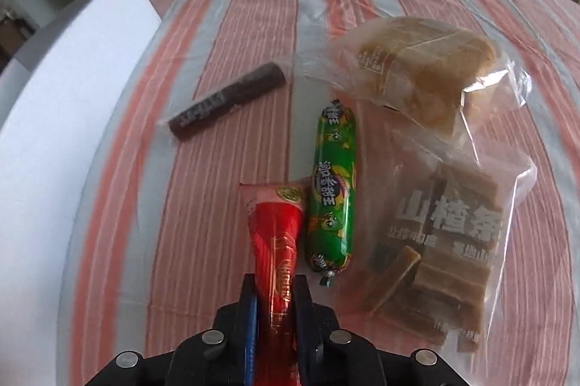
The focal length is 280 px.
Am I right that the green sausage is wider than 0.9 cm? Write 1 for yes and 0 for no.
1
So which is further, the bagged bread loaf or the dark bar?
the dark bar
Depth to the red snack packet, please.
~11.3 cm
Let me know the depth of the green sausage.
~12.5 cm
